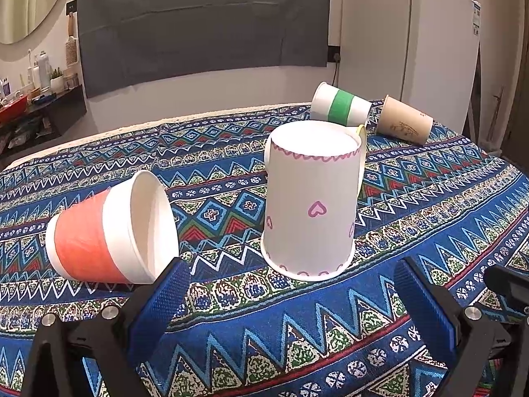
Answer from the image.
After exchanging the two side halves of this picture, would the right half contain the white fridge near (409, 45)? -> No.
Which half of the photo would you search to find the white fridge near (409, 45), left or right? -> Right.
